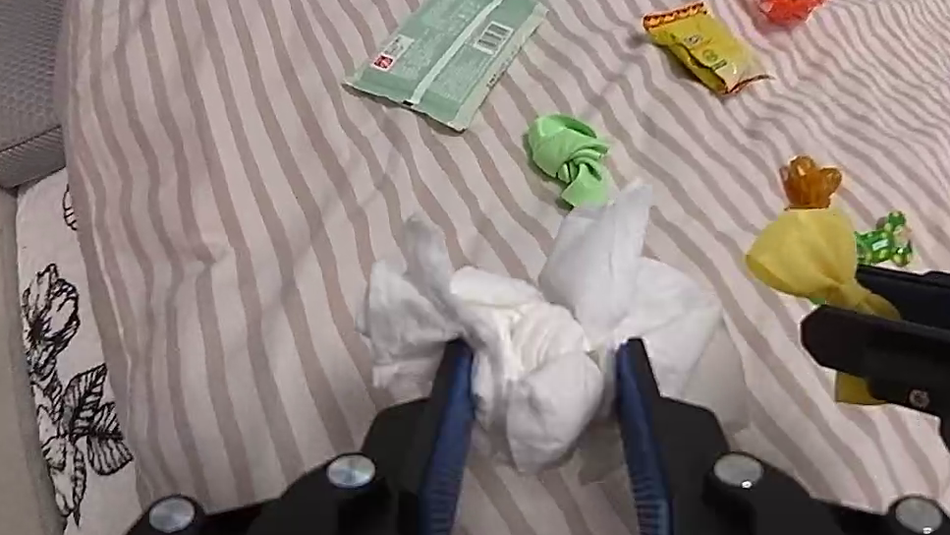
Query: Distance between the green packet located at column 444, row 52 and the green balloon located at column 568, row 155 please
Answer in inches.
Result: Around 4.7 in
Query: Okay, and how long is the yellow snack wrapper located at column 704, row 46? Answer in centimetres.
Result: Around 8.1 cm
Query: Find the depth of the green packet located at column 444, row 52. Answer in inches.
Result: Around 15.4 in
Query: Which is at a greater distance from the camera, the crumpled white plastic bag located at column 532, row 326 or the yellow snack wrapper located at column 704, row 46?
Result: The yellow snack wrapper
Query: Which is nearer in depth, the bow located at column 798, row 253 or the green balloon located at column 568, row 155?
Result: The bow
